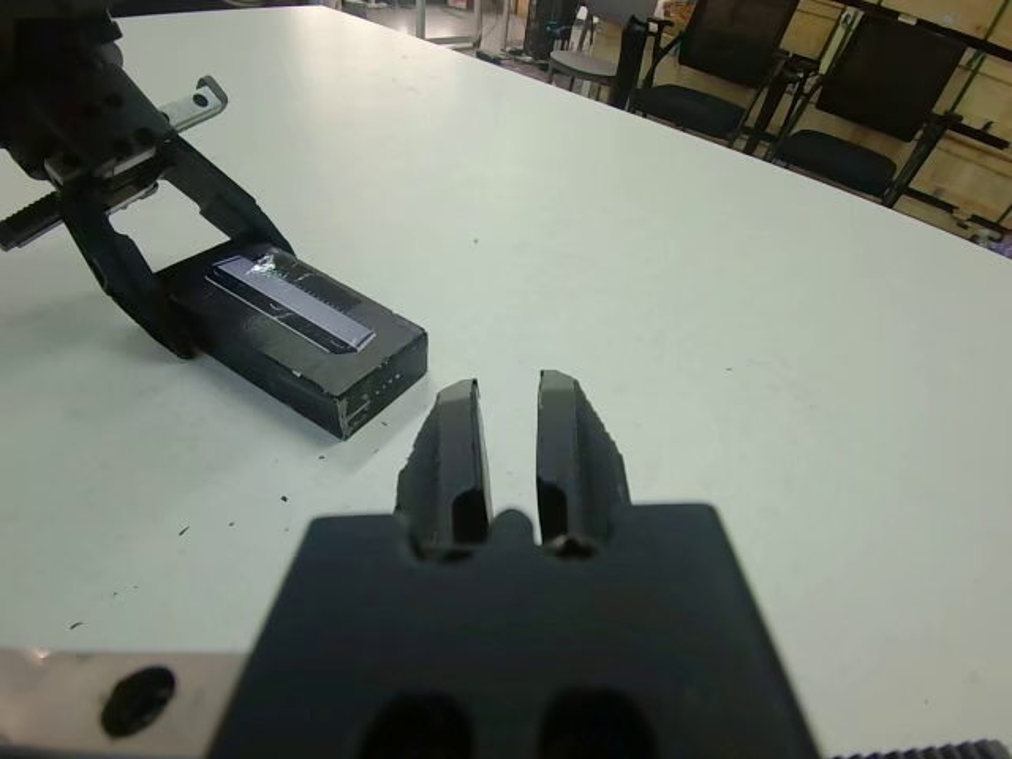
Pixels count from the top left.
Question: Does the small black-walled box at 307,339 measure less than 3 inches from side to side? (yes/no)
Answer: yes

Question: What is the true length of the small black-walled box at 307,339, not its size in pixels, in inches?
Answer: Based on the photo, the length of the small black-walled box at 307,339 is estimated at 4.8 inches.

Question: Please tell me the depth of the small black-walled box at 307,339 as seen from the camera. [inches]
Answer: The distance between the lens and the small black-walled box at 307,339 is 7.9 inches.

